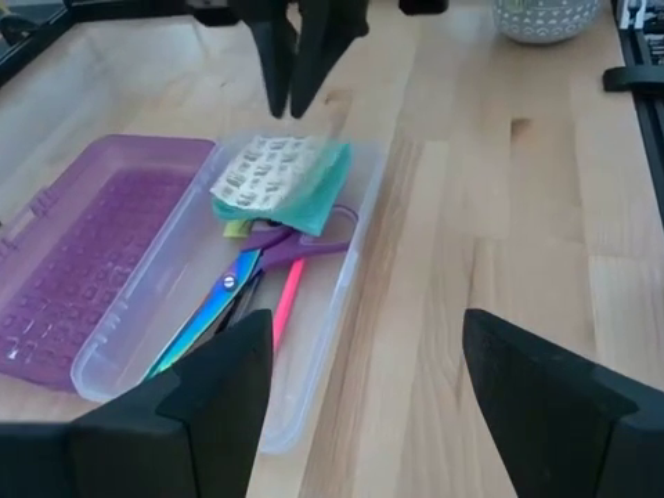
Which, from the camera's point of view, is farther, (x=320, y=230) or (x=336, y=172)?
(x=336, y=172)

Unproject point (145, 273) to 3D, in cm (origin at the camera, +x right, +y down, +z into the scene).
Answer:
(-12.0, 1.6, 28.6)

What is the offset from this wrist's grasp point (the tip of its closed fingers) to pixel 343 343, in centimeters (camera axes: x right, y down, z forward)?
(-0.3, 3.6, 15.8)

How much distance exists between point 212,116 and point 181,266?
0.19 metres

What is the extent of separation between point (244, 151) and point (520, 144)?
211mm

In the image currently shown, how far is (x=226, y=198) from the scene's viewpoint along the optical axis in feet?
0.98

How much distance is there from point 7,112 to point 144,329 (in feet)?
1.36

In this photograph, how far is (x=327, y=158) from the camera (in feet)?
1.03

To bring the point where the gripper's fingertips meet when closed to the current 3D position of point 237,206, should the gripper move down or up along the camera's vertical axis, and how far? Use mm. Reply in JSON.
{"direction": "up", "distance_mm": 48}

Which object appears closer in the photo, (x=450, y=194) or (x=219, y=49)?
(x=450, y=194)

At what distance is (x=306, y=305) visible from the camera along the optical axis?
288mm

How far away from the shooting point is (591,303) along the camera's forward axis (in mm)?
256

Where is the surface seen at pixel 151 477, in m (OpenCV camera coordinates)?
(-0.020, 0.026, 0.050)

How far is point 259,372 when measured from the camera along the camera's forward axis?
0.09 metres

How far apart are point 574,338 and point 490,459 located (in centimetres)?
8.3

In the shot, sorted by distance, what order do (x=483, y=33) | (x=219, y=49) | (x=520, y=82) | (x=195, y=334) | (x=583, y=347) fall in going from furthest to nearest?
1. (x=219, y=49)
2. (x=483, y=33)
3. (x=520, y=82)
4. (x=195, y=334)
5. (x=583, y=347)

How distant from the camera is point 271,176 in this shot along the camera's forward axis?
1.020 feet

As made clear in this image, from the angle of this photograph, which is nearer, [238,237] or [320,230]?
[320,230]

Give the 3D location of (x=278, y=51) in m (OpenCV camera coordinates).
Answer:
(-0.033, -0.122, 0.278)

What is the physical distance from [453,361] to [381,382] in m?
0.04

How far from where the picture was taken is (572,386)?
67mm

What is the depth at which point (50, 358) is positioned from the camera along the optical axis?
0.29m

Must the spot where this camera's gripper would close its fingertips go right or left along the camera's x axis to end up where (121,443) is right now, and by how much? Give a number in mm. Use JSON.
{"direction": "left", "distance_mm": 31}

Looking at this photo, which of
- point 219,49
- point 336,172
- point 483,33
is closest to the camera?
point 336,172

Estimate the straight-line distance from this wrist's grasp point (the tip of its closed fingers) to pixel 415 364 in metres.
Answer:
0.15

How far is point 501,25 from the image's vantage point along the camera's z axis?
423mm

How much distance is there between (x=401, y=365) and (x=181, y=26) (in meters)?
0.54
